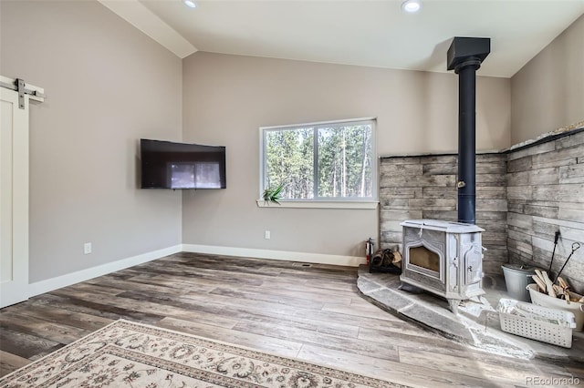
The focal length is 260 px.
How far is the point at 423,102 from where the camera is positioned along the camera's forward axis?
349 cm

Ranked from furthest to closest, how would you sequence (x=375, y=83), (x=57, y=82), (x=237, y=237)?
(x=237, y=237) > (x=375, y=83) > (x=57, y=82)

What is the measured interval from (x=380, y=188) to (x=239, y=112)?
260cm

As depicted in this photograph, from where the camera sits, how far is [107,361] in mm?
1676

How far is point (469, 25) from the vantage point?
2502mm

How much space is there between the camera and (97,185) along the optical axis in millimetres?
3344

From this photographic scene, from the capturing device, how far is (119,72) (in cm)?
363

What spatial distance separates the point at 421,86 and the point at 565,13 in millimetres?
1432

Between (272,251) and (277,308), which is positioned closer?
(277,308)

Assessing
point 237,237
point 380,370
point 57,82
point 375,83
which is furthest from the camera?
point 237,237

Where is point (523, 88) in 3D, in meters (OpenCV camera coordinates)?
(2.68, -1.22, 3.01)

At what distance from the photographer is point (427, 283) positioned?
8.13 feet

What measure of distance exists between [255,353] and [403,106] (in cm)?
342

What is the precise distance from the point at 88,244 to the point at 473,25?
489 centimetres

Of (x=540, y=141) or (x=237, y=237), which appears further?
(x=237, y=237)

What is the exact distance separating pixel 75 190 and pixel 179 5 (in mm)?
2578

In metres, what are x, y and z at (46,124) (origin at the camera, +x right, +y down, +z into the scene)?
(-2.67, -0.76, 2.82)

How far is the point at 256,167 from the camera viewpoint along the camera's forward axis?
4.27 meters

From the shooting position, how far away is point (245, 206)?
14.2ft

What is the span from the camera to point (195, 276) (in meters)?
3.34

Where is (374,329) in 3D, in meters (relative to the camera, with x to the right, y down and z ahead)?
(0.66, 1.08, 2.06)

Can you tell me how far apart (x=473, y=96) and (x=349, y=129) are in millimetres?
1547

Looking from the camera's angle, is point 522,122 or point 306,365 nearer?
point 306,365
